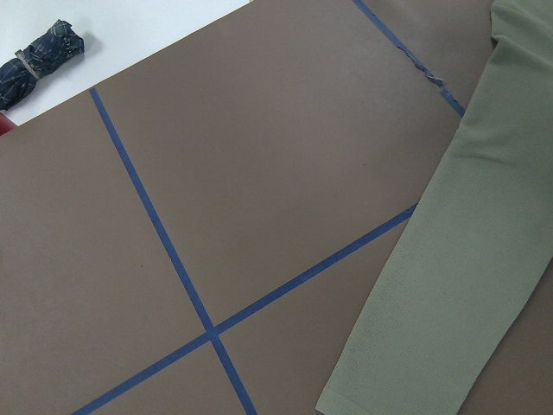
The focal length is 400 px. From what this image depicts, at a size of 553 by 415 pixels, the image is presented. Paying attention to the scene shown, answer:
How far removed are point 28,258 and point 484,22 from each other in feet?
2.23

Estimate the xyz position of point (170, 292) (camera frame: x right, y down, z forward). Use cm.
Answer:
(-12.4, 9.6, 46.9)

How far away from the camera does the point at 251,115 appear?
541mm

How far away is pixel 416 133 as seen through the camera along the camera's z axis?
50.4 centimetres

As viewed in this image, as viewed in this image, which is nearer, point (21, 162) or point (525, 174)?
point (525, 174)

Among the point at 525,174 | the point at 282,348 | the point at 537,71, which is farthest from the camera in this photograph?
the point at 537,71

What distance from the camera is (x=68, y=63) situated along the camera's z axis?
2.437 feet

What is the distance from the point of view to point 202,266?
475 millimetres

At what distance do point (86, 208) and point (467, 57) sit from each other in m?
0.54

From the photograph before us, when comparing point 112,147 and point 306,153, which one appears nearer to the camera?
point 306,153

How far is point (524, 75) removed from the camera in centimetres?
51.5

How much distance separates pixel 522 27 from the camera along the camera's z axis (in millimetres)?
539

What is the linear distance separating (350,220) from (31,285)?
0.40m

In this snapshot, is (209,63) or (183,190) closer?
(183,190)

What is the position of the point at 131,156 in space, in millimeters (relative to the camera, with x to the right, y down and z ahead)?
(-195, -71, 540)

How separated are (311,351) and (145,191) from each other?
285 mm

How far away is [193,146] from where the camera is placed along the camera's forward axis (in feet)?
1.75

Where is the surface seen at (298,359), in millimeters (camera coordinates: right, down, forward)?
(23, 159, 428)

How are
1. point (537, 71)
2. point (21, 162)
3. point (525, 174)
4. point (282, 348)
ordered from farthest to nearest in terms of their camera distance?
point (21, 162) > point (537, 71) > point (525, 174) > point (282, 348)

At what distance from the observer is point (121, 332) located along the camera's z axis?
45.9cm

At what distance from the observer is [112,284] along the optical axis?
0.48 m

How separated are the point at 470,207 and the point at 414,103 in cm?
15.4

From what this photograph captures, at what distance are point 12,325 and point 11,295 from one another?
3.7 centimetres
